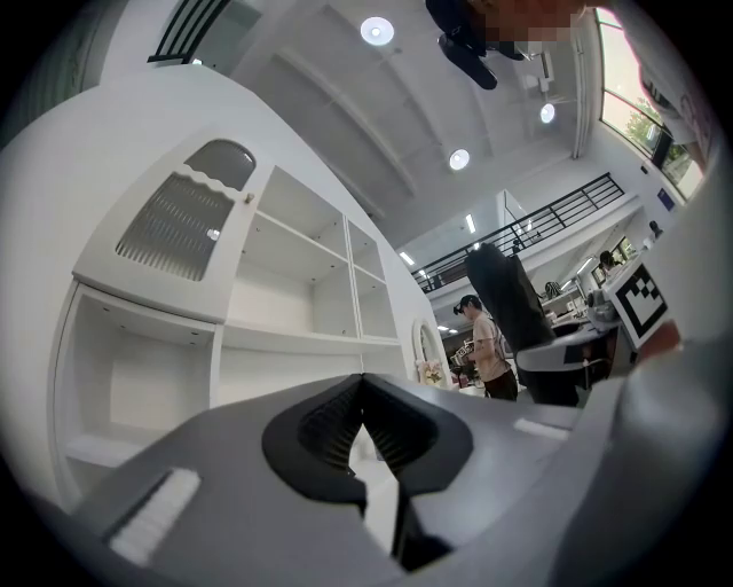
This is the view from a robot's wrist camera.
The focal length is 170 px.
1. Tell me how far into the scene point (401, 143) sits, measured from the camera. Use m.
I'd estimate 3.98 m.
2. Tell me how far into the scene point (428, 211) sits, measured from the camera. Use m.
I'd estimate 5.37 m.
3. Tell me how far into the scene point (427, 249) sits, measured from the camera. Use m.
I'd estimate 5.97 m.
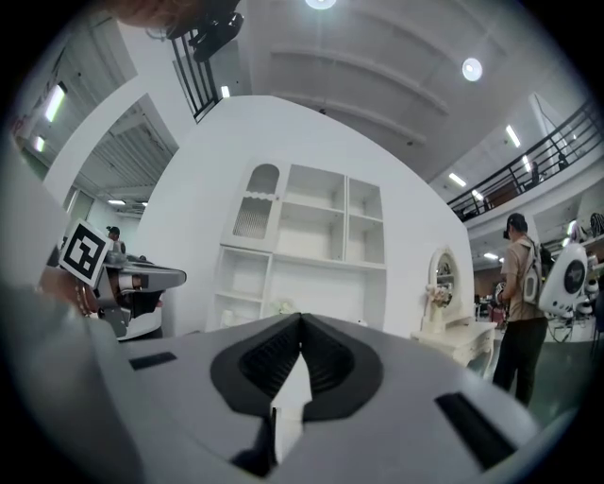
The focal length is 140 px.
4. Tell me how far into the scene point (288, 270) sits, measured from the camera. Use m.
I'd estimate 0.96 m.
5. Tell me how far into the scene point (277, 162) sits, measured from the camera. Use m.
I'd estimate 0.89 m.
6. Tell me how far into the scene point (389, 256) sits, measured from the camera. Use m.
I'd estimate 1.10 m.
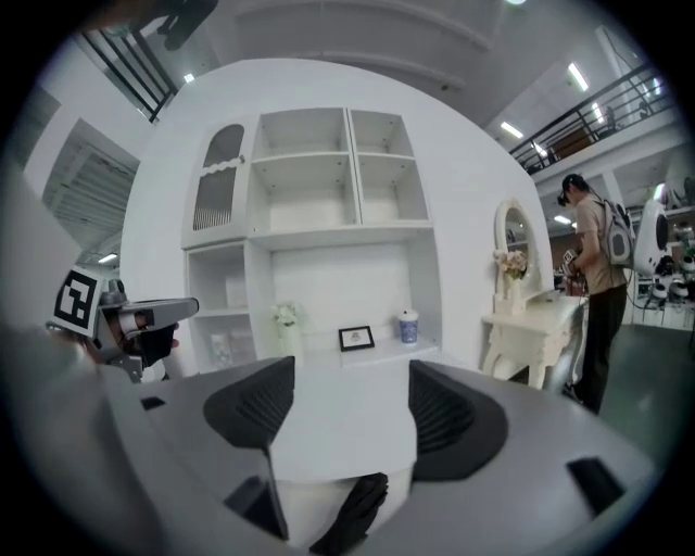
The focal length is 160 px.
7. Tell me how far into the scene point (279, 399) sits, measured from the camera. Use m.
I'd estimate 0.07 m.
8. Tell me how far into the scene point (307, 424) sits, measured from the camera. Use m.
I'd estimate 0.30 m.
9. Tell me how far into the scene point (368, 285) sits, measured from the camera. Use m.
I'd estimate 0.80 m.
